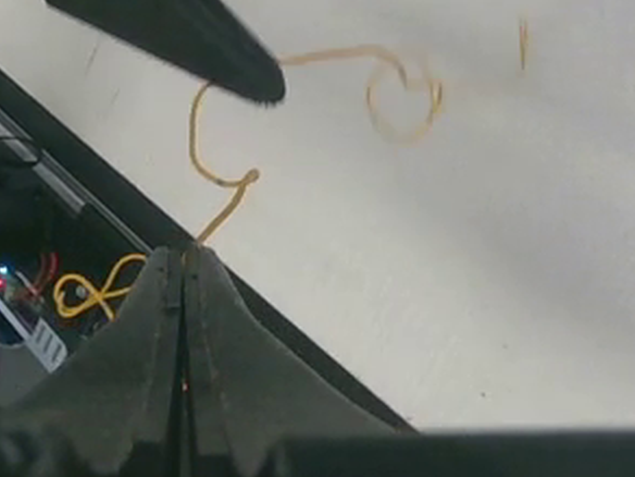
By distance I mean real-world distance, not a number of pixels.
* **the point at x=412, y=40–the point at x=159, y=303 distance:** 16 in
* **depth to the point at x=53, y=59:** 26 in
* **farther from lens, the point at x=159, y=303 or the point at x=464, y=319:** The point at x=464, y=319
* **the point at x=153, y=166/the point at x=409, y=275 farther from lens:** The point at x=153, y=166
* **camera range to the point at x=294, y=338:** 21 in
